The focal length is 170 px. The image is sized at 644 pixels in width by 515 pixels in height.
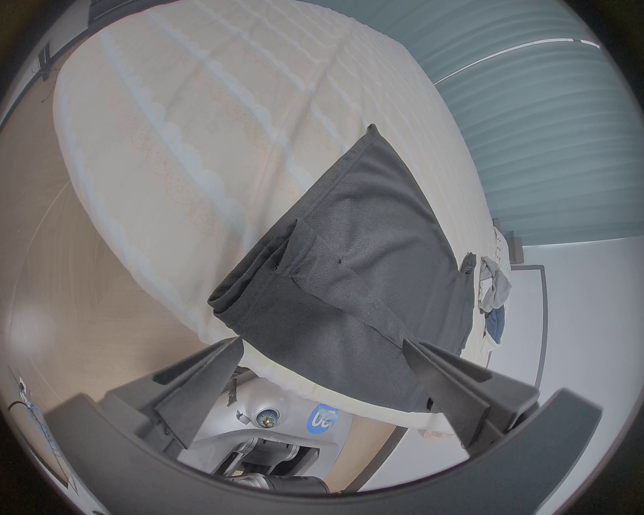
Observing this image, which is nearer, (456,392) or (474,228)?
(456,392)

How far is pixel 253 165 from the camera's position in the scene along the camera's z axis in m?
0.12

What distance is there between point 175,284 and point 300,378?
0.13 metres

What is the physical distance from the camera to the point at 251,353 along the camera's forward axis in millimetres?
123

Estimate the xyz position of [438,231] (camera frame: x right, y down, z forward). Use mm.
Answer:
(218, -48, 282)

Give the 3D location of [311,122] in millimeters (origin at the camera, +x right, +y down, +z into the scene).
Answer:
(-9, -144, 157)

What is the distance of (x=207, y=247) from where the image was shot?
107 mm

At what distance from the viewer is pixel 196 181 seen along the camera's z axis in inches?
3.98

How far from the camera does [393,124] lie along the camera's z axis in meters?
0.25

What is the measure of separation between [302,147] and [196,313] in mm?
168

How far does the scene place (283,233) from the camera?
0.13 metres

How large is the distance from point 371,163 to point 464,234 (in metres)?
0.43

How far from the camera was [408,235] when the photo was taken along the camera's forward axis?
0.23 meters

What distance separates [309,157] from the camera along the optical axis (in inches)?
6.07

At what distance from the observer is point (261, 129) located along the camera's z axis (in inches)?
4.99

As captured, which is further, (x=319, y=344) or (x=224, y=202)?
(x=319, y=344)

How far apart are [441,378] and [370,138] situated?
0.822 ft

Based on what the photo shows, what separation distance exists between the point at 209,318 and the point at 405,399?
1.018 ft

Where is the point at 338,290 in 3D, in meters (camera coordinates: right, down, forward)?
(0.016, 0.029, 0.154)

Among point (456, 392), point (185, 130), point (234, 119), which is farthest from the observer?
point (234, 119)

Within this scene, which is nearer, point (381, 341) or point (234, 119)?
point (234, 119)

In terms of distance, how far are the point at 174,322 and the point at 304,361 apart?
10.9 centimetres

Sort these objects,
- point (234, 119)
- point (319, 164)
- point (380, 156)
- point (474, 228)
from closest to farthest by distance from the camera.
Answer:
1. point (234, 119)
2. point (319, 164)
3. point (380, 156)
4. point (474, 228)
